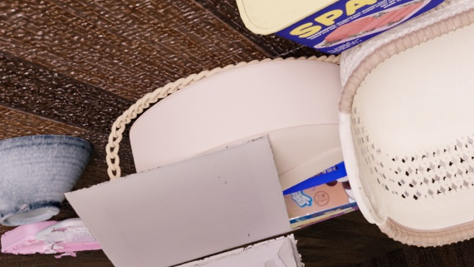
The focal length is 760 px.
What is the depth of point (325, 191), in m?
0.96
